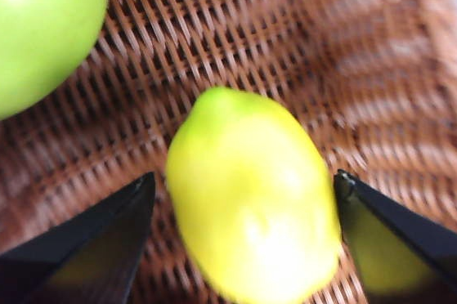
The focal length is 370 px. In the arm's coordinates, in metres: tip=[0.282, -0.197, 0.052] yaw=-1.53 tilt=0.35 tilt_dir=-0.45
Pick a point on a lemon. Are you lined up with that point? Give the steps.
Lemon: pixel (252, 198)
Going straight down, the gripper lands at: (245, 183)
Gap right in the picture ≈ -0.001 m
Gap up in the picture ≈ 0.001 m
Picture right, in the arm's axes = (cos(yaw), sin(yaw)) = (cos(-1.53), sin(-1.53)) = (0.041, -0.999)
Picture up, in the arm's axes = (-sin(yaw), cos(yaw)) = (0.999, 0.041)
Move = gap right × picture right + gap up × picture up = -0.001 × (0.041, -0.999) + 0.001 × (0.999, 0.041) = (0.001, 0.001) m
Target = tip + move = (0.282, -0.197) + (0.001, 0.001) = (0.283, -0.196) m
Length of the move = √(0.001² + 0.001²) = 0.001 m
Lined up (within 0.02 m)? 0.001 < 0.02, so yes
